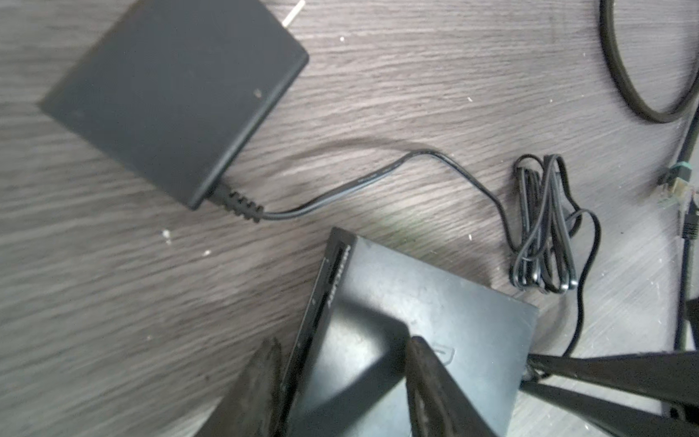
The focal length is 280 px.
depth reading for the point at (536, 377): 6.0 inches
more distant: the point at (300, 118) or the point at (511, 96): the point at (511, 96)
the point at (407, 398) ↔ the point at (344, 342) distance: 1.3 inches
